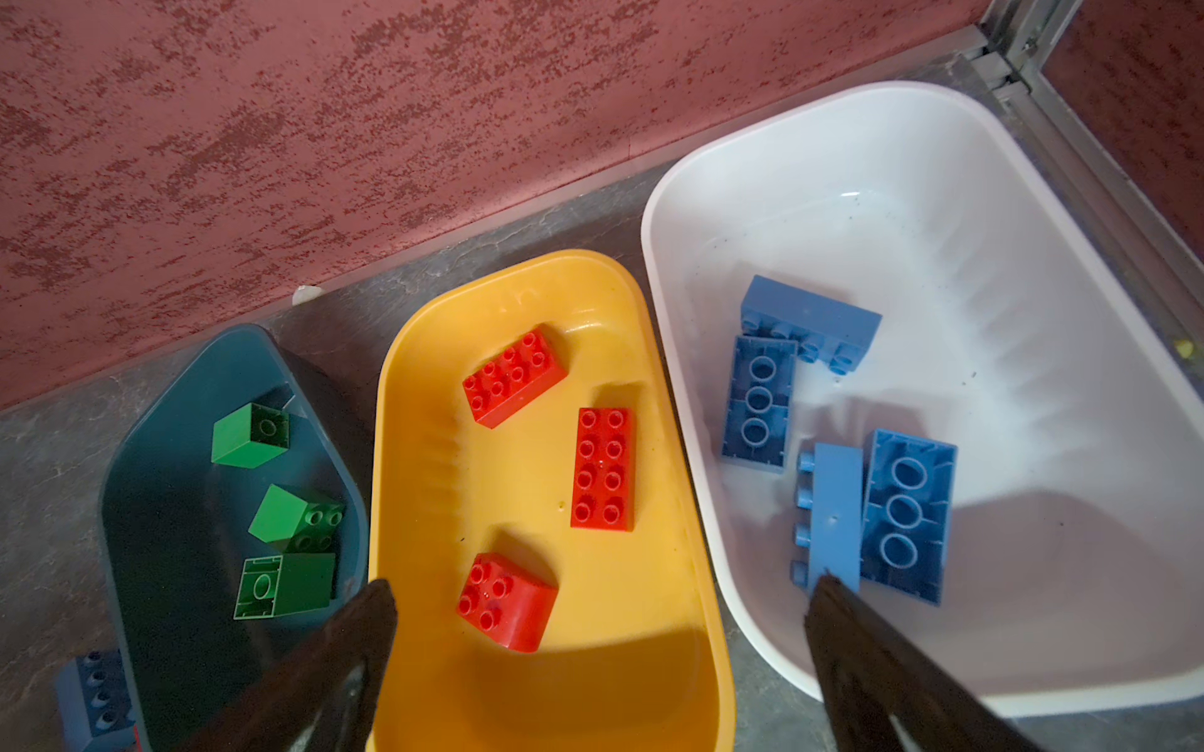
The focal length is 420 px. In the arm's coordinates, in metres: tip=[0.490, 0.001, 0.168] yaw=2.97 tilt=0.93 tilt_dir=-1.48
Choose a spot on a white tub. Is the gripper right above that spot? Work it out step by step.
White tub: pixel (977, 228)
Spot straight below the gripper: (684, 583)
Gap right in the picture: about 0.160 m
Gap up in the picture: about 0.147 m
Picture right, in the arm's axes = (cos(yaw), sin(yaw)) = (cos(2.97), sin(2.97)) = (-0.985, 0.171)
Picture up, in the arm's axes = (-sin(yaw), cos(yaw)) = (-0.171, -0.985)
Move = gap right * picture right + gap up * picture up = 0.160 * (-0.985, 0.171) + 0.147 * (-0.171, -0.985) = (-0.183, -0.117) m
Goal = tip + move = (0.490, 0.001) + (-0.183, -0.117) = (0.307, -0.116) m
Length of the move = sqrt((-0.183)^2 + (-0.117)^2) = 0.217 m
Lined up (within 0.02 m)? 0.217 >= 0.02, so no
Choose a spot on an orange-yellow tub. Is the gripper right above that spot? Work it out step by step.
Orange-yellow tub: pixel (521, 690)
Spot straight below the gripper: (684, 583)
Gap right in the picture: about -0.092 m
Gap up in the picture: about -0.049 m
Picture right, in the arm's axes = (cos(yaw), sin(yaw)) = (cos(2.97), sin(2.97)) = (-0.985, 0.171)
Picture up, in the arm's axes = (-sin(yaw), cos(yaw)) = (-0.171, -0.985)
Move = gap right * picture right + gap up * picture up = -0.092 * (-0.985, 0.171) + (-0.049) * (-0.171, -0.985) = (0.099, 0.033) m
Goal = tip + move = (0.490, 0.001) + (0.099, 0.033) = (0.589, 0.034) m
Length of the move = sqrt(0.099^2 + 0.033^2) = 0.104 m
Lined up (within 0.02 m)? 0.104 >= 0.02, so no
